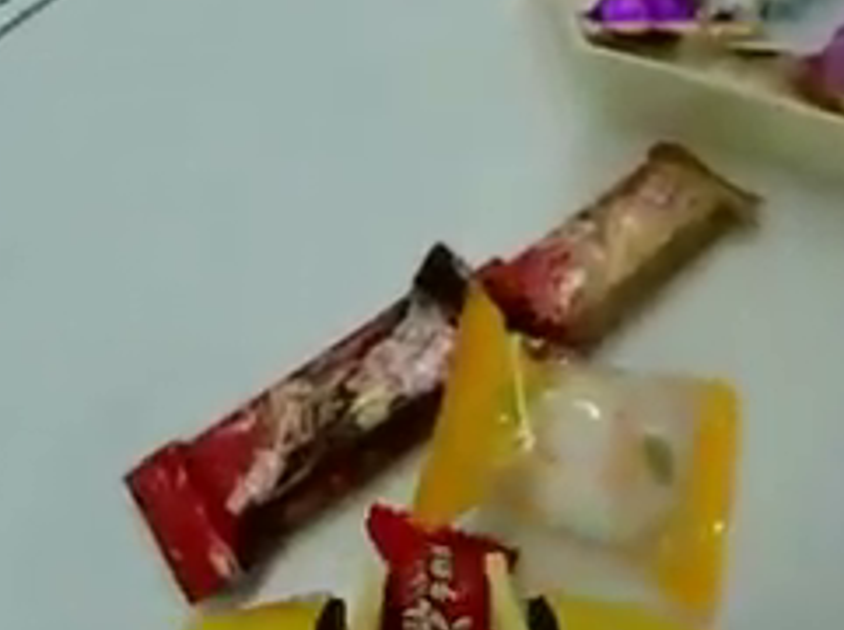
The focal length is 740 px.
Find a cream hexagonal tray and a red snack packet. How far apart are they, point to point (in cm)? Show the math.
Cream hexagonal tray: at (726, 103), depth ≈ 19.2 cm
Red snack packet: at (218, 495), depth ≈ 14.7 cm
Gap in the image plane ≈ 16.0 cm
Depth gap = 19.2 − 14.7 = 4.5 cm
Total distance = √(gap in the image plane² + depth gap²) = √(16.0² + 4.5²) = 16.6 cm
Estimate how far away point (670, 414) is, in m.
0.146
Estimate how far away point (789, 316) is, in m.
0.176
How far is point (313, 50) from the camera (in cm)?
26.9
